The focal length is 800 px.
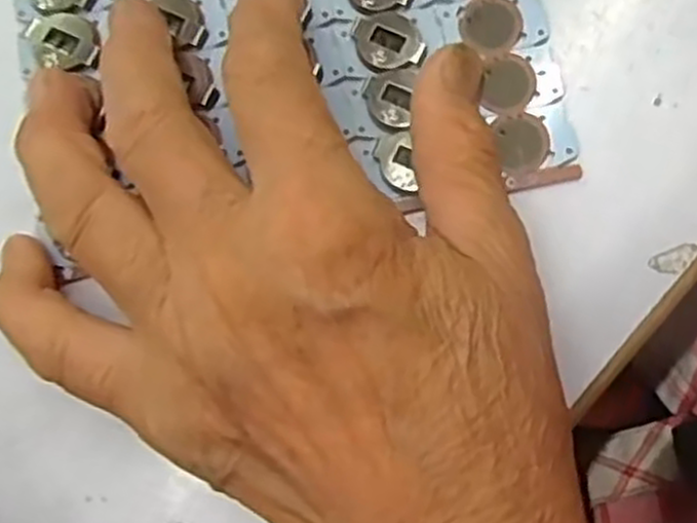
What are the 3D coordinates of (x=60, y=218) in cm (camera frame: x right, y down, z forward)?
(-6.5, -1.1, 19.8)

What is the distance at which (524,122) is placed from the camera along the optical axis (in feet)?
0.72

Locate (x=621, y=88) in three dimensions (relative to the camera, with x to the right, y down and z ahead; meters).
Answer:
(0.078, -0.049, 0.217)

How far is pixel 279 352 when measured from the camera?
172 mm

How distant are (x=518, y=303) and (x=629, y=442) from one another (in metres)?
0.16

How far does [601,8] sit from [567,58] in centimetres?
1.9

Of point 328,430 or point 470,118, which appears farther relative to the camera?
point 470,118

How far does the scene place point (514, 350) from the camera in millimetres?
173

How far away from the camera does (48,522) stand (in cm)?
22.5

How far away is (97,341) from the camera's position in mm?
205

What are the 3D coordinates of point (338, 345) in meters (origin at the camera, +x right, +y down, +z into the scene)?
(-0.001, 0.017, 0.168)

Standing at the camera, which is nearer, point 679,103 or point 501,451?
point 501,451

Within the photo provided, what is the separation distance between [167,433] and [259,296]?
0.141 feet

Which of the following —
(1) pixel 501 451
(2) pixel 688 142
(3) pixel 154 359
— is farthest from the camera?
(2) pixel 688 142

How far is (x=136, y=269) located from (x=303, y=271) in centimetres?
4.5

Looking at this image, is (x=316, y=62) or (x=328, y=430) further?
(x=316, y=62)

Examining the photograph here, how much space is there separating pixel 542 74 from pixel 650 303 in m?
0.07

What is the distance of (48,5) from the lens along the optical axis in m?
0.24

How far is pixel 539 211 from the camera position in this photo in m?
0.22

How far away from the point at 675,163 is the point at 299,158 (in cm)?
10.9

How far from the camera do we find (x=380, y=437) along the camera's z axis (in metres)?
0.17

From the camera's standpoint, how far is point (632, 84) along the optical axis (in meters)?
0.22

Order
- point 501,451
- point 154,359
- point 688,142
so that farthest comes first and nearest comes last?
point 688,142 → point 154,359 → point 501,451
